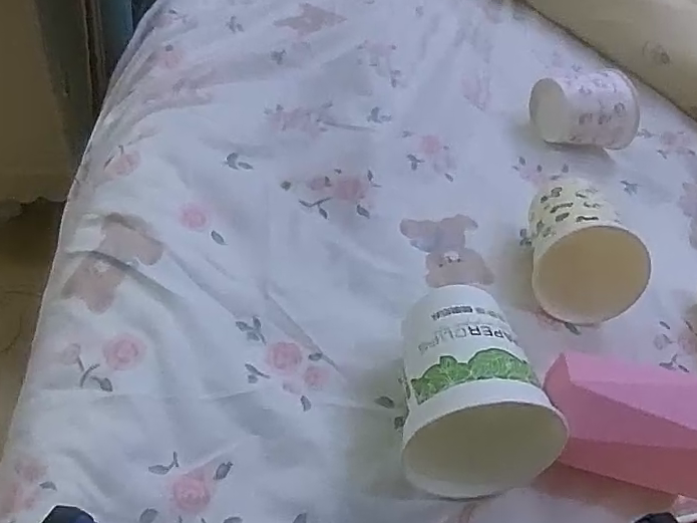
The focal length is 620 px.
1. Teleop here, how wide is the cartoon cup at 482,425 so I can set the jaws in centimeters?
5.6 centimeters
